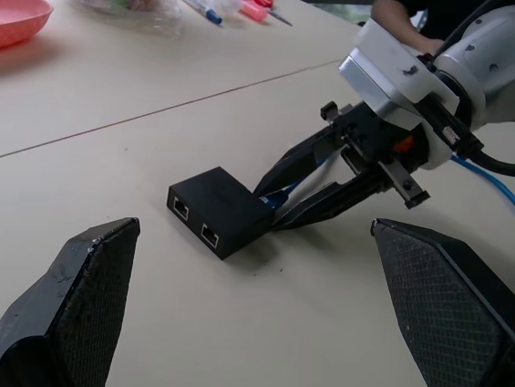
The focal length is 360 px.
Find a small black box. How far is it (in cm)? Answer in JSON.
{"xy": [216, 206], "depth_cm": 22.6}
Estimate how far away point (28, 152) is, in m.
0.247
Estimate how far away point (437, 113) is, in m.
0.176
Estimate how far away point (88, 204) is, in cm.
22.3
